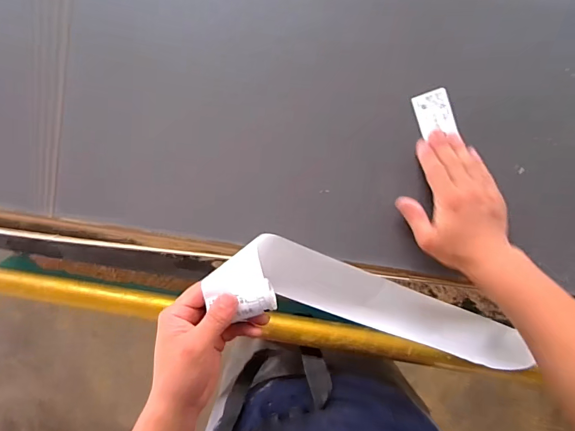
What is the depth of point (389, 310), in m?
0.399
